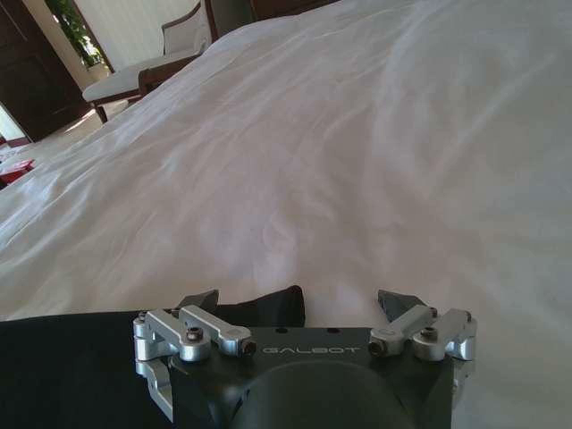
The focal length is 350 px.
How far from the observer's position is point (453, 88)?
36.5 centimetres

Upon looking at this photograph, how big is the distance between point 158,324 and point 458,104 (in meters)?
0.334

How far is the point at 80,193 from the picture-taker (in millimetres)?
449

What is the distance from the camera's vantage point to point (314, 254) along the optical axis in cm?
25.8

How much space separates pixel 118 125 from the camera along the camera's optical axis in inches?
29.19

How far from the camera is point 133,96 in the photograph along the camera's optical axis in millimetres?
3202

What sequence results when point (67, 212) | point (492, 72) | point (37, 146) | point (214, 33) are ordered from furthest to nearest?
point (37, 146) → point (214, 33) → point (67, 212) → point (492, 72)

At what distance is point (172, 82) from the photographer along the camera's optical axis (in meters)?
0.916

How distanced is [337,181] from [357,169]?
0.023 m

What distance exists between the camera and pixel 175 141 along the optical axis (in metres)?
0.514

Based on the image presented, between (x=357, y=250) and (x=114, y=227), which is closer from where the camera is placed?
(x=357, y=250)

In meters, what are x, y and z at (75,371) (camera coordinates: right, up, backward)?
(-0.136, -0.102, -0.229)

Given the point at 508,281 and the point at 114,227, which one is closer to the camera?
the point at 508,281

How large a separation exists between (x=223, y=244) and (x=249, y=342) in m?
0.176

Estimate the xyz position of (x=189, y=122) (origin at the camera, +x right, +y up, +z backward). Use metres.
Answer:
(-0.147, 0.152, -0.561)

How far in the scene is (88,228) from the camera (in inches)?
15.10

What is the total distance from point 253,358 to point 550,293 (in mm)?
161

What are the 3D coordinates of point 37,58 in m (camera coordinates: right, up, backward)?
(-2.901, 1.894, -4.130)

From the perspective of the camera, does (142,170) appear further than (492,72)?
Yes

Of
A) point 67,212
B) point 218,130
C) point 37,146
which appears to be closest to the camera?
point 67,212

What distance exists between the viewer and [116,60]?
3939 millimetres

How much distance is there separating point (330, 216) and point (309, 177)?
62 millimetres

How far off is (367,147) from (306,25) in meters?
0.699
